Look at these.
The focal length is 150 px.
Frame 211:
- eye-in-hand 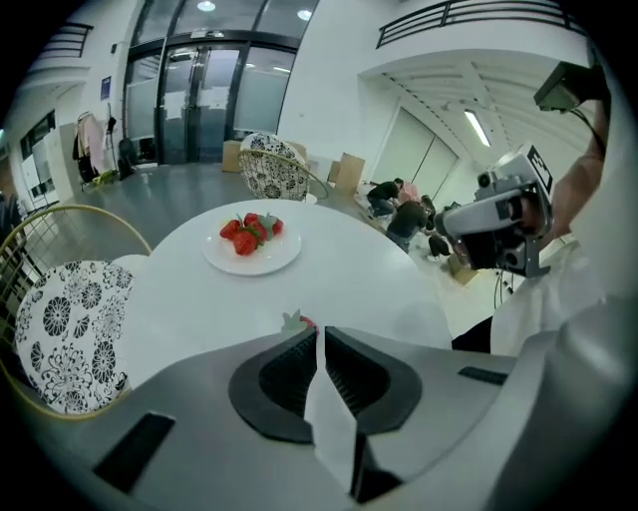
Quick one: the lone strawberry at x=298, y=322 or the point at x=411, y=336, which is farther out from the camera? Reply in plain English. When the point at x=411, y=336 and the lone strawberry at x=298, y=322 are compared by camera distance, the farther is the point at x=411, y=336.
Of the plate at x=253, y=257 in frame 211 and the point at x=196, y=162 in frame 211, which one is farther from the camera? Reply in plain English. When the point at x=196, y=162 in frame 211 and the plate at x=253, y=257 in frame 211 are compared by camera distance, the farther is the point at x=196, y=162 in frame 211.
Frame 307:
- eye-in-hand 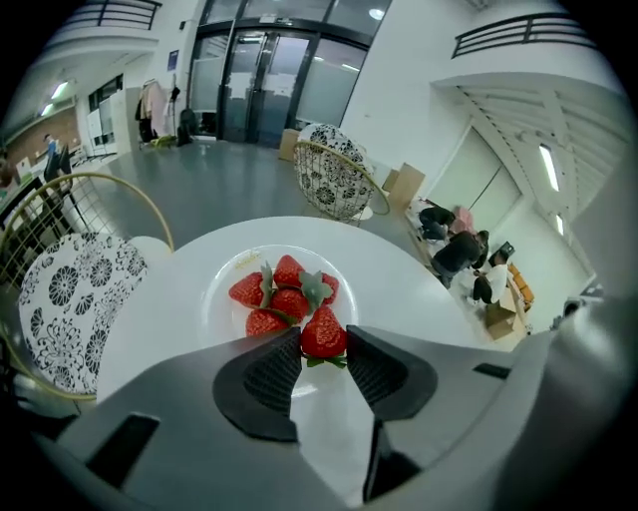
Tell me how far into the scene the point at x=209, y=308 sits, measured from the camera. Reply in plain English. From the look of it, the point at x=209, y=308 is 0.12 m from the camera.
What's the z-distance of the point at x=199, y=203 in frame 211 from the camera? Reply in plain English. The point at x=199, y=203 in frame 211 is at a depth of 1.50 m.
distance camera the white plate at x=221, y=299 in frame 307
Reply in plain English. In camera coordinates, the white plate at x=221, y=299 in frame 307 has a depth of 0.13 m.
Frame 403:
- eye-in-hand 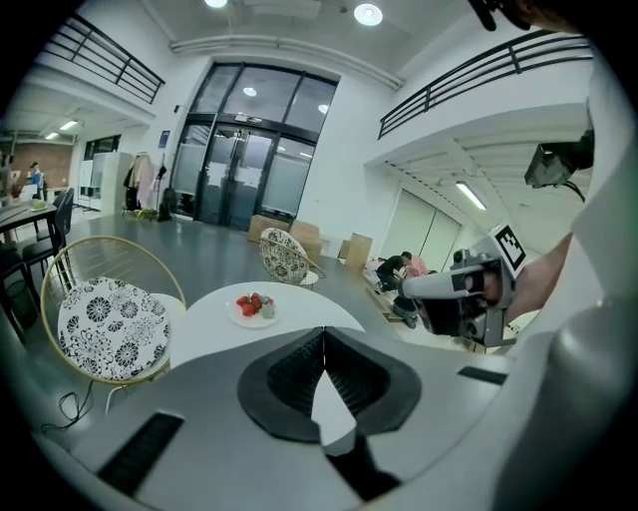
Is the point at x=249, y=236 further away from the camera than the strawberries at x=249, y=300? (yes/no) yes
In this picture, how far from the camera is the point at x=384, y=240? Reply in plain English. The point at x=384, y=240 is at a depth of 3.85 m.
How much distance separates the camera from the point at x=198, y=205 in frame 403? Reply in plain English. The camera is separated from the point at x=198, y=205 in frame 403 by 3.02 m.
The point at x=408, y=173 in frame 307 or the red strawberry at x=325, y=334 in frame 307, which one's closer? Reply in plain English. Looking at the red strawberry at x=325, y=334 in frame 307 and the point at x=408, y=173 in frame 307, the camera sits closer to the red strawberry at x=325, y=334 in frame 307.
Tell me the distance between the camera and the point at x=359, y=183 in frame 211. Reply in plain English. The z-distance from the camera to the point at x=359, y=183 in frame 211 is 3.36 m.
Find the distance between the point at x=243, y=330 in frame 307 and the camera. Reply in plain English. Measured from the camera, the point at x=243, y=330 in frame 307 is 0.11 m away.
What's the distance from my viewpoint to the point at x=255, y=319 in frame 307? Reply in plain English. The distance from the camera to the point at x=255, y=319 in frame 307 is 0.11 m.
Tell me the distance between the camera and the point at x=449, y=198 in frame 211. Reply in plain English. Seen from the camera, the point at x=449, y=198 in frame 211 lies at a depth of 4.17 m.
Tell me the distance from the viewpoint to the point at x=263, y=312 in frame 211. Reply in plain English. The estimated depth of the point at x=263, y=312 in frame 211 from the camera is 0.15 m.
